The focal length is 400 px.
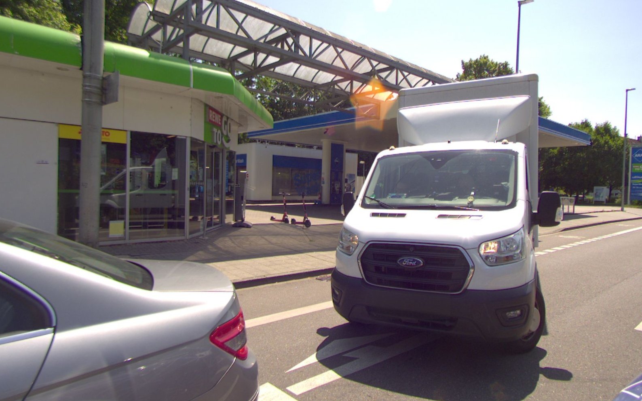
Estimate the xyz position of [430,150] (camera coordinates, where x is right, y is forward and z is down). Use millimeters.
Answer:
(1357, 4991, -591)

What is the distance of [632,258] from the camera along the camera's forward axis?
32.8 ft

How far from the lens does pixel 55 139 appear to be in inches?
305

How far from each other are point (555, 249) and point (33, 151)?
13012 mm

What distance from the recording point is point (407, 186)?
5.62 m

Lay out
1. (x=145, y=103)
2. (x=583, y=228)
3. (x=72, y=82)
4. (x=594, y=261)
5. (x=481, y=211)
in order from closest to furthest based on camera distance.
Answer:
1. (x=481, y=211)
2. (x=72, y=82)
3. (x=145, y=103)
4. (x=594, y=261)
5. (x=583, y=228)

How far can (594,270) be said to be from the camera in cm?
837

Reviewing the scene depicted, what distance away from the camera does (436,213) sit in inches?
155

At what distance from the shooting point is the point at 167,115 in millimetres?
9158

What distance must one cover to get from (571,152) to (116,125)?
59.7 meters

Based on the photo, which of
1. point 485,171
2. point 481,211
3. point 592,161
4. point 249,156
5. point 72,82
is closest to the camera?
point 481,211

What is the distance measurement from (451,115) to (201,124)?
6622 mm

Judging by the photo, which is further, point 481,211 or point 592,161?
point 592,161

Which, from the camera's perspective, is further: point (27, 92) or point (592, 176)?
point (592, 176)

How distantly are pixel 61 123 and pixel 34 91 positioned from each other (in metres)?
0.69

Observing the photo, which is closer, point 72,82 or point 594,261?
point 72,82

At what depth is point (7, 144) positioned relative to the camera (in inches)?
285

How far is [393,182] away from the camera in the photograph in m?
5.87

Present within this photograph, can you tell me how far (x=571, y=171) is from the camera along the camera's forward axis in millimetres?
55248

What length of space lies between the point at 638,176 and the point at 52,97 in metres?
58.8

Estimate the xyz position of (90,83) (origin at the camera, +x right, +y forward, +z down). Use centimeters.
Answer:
(-407, 697, -200)

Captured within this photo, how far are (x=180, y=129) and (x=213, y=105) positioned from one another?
1.60 metres

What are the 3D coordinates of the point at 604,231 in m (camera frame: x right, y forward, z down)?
(11.88, 17.11, 1.23)
